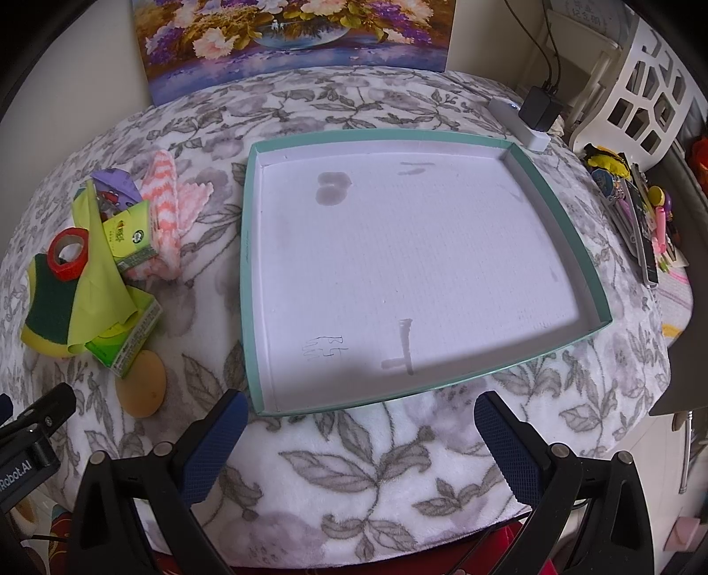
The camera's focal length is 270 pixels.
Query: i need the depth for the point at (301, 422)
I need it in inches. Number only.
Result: 6.2
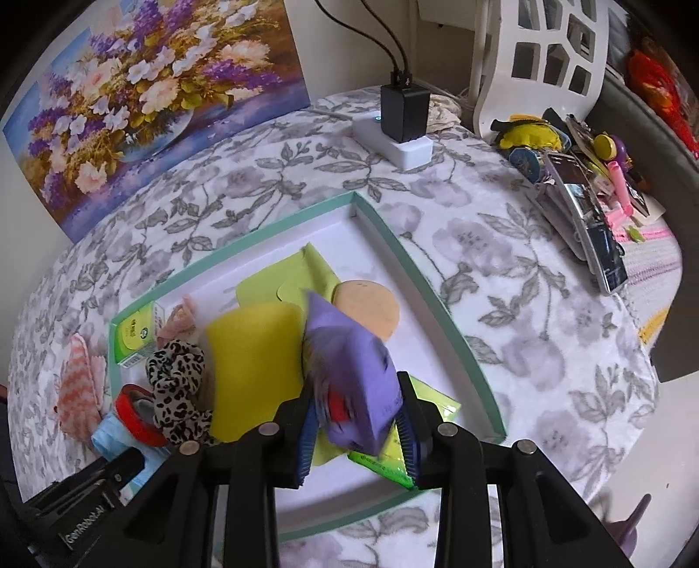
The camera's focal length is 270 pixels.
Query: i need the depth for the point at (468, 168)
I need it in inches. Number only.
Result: 11.0
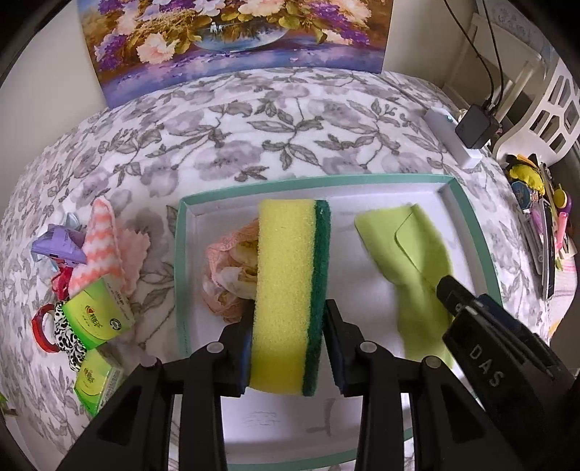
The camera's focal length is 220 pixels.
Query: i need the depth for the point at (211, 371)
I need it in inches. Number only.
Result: 2.5
